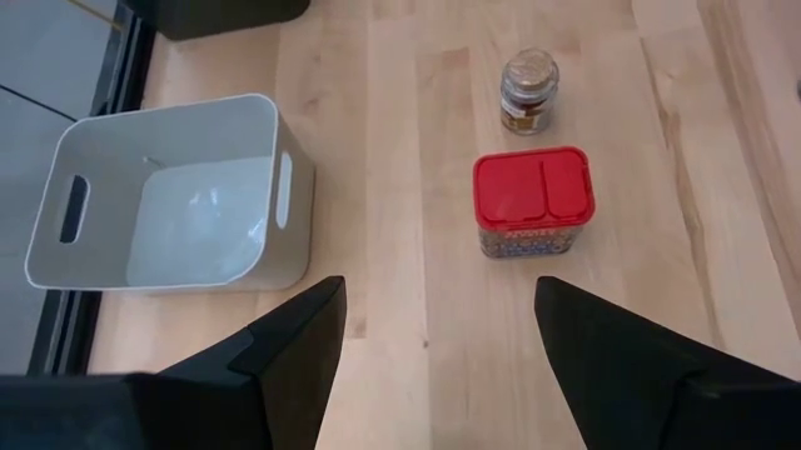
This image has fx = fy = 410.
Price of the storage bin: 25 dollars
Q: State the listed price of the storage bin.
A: 25 dollars
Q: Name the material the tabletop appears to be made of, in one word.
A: Wood
Q: Distance the end effector must still advance to draw level with the red box at [532, 199]?
A: The red box at [532, 199] is 0.123 meters ahead.
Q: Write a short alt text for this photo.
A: A robot gripper above a table with a white bin, a red-lidded container and a small glass jar.
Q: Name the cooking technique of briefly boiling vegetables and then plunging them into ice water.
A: Blanching
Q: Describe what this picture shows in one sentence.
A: Two dark gripper fingers reach over a light tabletop holding an empty white bin with handle holes, a clear container with a red lid, and a small jar.
